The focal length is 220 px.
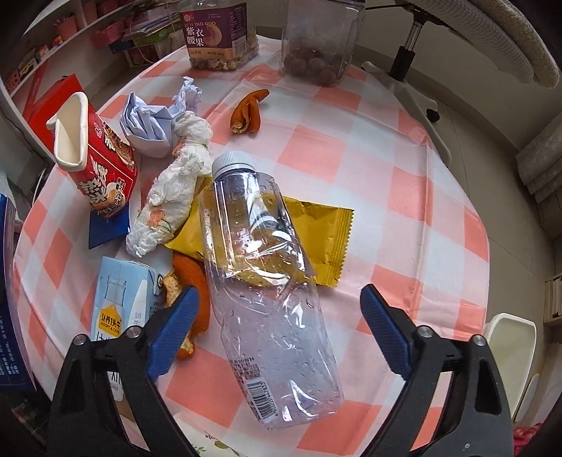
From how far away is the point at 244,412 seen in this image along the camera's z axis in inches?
4.56

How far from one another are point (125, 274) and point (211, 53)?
30.9 centimetres

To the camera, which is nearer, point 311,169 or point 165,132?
point 165,132

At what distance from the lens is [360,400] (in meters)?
0.12

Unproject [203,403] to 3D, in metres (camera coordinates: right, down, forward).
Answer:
(-0.058, 0.130, 0.116)

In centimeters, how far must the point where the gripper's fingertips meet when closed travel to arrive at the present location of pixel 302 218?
6.0

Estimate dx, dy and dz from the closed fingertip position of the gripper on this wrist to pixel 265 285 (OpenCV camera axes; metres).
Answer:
(-0.009, -0.008, -0.020)

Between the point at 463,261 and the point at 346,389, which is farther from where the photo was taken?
the point at 463,261

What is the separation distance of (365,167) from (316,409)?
20.5 centimetres

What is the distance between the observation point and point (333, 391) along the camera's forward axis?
0.09 meters

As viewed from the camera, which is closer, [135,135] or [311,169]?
[135,135]

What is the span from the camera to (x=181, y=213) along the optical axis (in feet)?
0.48

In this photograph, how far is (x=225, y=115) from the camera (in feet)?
0.69

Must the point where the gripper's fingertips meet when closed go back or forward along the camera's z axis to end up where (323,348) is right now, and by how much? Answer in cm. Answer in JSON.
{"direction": "back", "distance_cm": 2.5}

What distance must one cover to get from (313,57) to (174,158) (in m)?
0.22

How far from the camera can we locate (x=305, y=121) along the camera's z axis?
21.5 cm

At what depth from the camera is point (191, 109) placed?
191 millimetres

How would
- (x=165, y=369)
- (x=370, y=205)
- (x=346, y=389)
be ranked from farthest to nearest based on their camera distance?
(x=370, y=205) → (x=346, y=389) → (x=165, y=369)

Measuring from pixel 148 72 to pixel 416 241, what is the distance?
0.49 metres

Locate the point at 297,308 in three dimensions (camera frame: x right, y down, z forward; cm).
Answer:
(0.9, 4.1, 10.9)

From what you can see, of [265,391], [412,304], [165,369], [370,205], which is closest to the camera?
[165,369]

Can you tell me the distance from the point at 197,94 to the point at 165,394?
276mm

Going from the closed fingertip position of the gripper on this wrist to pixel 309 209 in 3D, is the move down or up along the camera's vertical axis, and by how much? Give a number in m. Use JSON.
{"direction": "up", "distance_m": 0.052}

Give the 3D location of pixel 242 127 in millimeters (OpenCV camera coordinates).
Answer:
(-39, -104, 200)

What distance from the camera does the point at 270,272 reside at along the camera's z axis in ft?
0.37

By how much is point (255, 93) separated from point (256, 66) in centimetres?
11.1

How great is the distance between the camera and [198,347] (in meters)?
0.13
